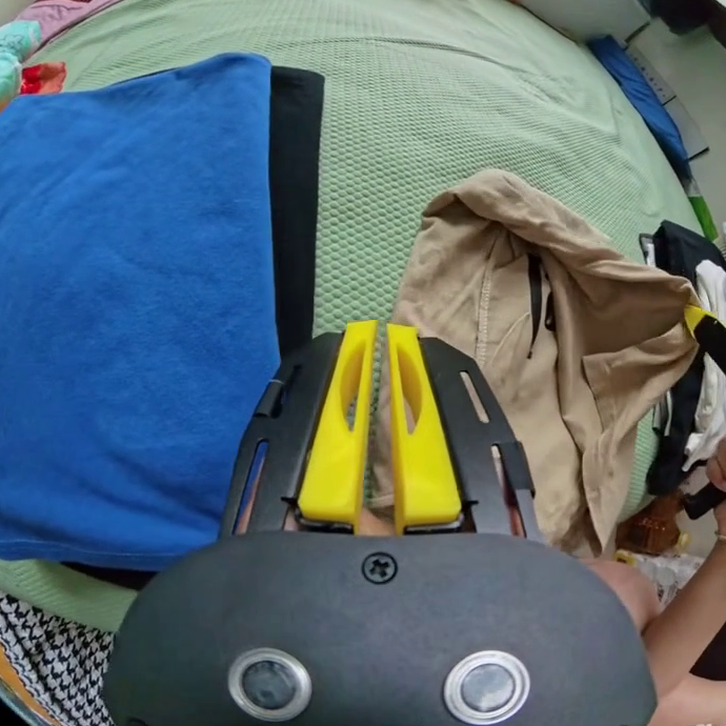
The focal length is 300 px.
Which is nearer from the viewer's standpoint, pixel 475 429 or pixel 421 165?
pixel 475 429

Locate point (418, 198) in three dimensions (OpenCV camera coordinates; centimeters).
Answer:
(4.7, -14.4, 23.1)

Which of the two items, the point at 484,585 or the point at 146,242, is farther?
the point at 146,242

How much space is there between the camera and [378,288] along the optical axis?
216mm

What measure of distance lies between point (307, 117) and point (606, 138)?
636 mm

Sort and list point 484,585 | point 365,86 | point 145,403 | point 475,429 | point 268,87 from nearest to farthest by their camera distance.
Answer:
point 484,585 → point 475,429 → point 145,403 → point 268,87 → point 365,86

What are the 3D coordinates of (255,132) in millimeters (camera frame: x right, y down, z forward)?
(-68, -136, 137)

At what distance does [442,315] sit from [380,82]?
276mm

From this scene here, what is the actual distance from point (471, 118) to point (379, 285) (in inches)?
10.41

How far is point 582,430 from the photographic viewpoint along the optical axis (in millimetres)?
248

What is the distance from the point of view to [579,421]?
9.78 inches

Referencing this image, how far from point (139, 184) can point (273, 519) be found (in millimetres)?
185

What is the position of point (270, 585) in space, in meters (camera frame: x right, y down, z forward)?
(-0.018, 0.042, 0.046)

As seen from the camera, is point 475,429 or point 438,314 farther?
point 438,314

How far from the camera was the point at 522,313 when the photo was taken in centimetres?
23.8

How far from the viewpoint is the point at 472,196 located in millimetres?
212

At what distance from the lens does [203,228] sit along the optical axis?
129 mm

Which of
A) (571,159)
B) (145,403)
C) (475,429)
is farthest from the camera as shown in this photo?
(571,159)

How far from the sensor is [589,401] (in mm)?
256

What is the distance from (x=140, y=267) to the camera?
0.399 feet

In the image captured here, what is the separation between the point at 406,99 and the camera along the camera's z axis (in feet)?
0.788

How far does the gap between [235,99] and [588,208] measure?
0.438 meters
